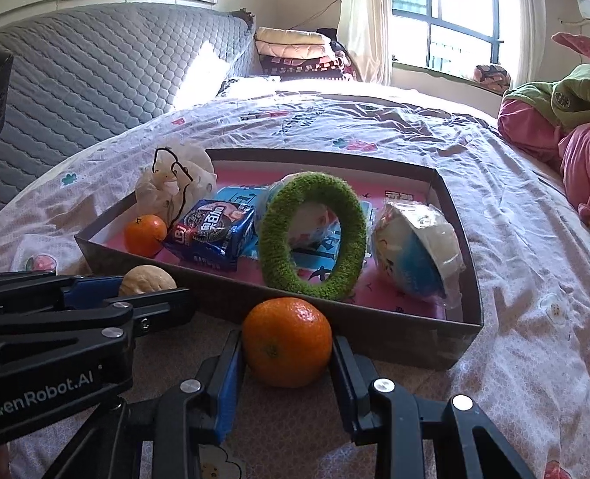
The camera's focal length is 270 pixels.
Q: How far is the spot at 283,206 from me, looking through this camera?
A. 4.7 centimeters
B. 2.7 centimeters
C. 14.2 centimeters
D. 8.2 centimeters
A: C.
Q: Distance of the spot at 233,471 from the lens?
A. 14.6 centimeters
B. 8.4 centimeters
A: B.
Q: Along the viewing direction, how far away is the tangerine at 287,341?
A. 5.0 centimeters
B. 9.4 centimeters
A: B.
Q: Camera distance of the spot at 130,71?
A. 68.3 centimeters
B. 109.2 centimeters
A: A.
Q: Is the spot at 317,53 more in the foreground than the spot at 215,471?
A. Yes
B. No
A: B.
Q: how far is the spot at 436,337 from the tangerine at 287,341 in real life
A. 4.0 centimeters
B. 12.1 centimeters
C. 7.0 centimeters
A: C.
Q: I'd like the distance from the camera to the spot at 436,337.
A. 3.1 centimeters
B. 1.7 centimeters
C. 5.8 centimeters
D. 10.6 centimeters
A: D.
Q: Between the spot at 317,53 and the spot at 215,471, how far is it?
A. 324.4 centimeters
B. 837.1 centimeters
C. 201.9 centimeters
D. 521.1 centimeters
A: C.
